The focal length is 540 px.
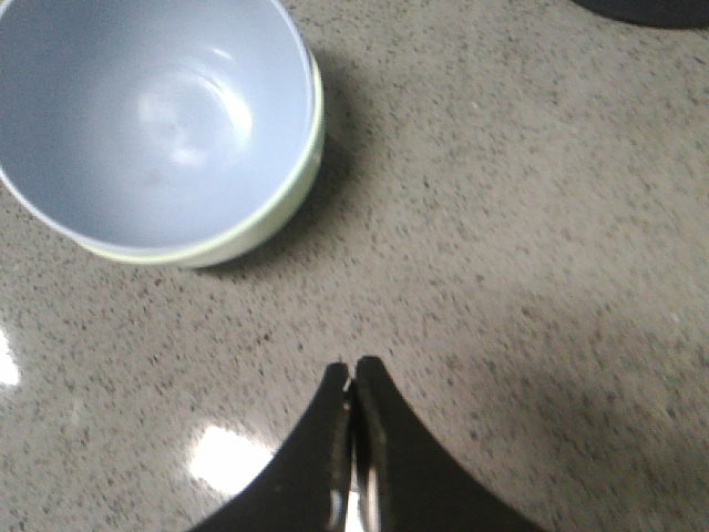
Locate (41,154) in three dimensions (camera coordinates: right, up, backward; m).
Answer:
(-0.136, 0.043, -0.242)

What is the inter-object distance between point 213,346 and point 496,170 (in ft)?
0.53

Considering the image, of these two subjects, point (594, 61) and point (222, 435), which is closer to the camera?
point (222, 435)

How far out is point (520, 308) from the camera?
0.788 ft

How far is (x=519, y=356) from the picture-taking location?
0.23 metres

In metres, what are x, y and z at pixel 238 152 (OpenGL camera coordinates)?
(-0.057, 0.051, -0.277)

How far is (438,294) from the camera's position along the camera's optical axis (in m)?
0.25

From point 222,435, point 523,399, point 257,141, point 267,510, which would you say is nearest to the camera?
point 267,510

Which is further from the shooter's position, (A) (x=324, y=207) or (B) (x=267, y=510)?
(A) (x=324, y=207)

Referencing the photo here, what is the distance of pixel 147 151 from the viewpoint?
0.902ft

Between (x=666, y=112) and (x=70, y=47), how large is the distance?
274 mm

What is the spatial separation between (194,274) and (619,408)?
203 mm

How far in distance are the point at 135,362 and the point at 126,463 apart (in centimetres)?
4.6

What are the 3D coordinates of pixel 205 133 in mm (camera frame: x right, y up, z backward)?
(-74, 61, -279)

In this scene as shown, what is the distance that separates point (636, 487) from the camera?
0.684ft

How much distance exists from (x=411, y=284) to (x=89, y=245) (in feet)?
0.46

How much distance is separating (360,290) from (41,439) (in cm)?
17.1

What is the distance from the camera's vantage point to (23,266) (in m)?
0.30

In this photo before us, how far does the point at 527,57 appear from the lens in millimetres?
282

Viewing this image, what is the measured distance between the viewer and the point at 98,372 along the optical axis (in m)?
0.27

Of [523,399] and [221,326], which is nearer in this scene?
[523,399]

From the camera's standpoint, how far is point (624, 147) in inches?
10.03

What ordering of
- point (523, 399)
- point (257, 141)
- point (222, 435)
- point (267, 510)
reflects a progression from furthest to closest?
point (257, 141)
point (222, 435)
point (523, 399)
point (267, 510)
